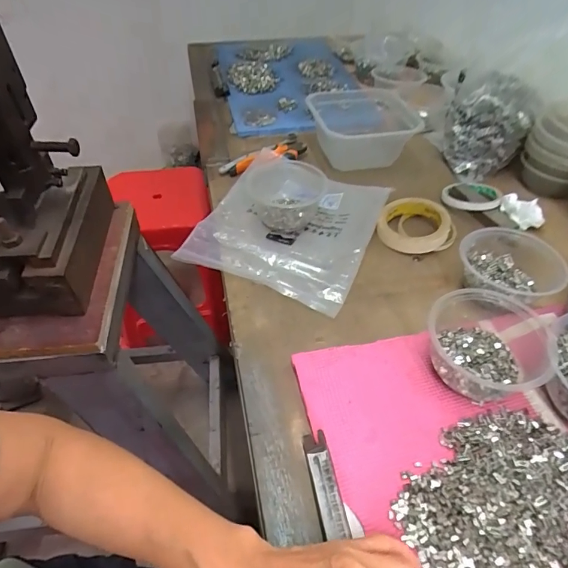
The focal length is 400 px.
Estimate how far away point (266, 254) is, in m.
0.569
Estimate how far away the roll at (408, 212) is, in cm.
58.9
